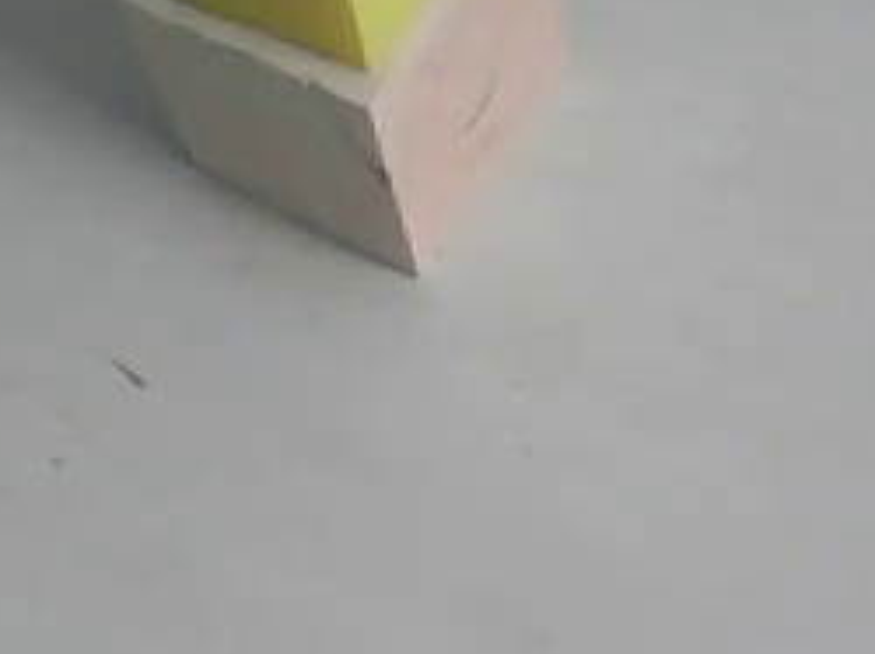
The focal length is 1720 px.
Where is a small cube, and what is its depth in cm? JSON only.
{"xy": [376, 159], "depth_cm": 42.8}
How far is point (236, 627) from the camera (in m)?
0.45
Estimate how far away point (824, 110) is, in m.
0.47
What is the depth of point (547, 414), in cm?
45.1
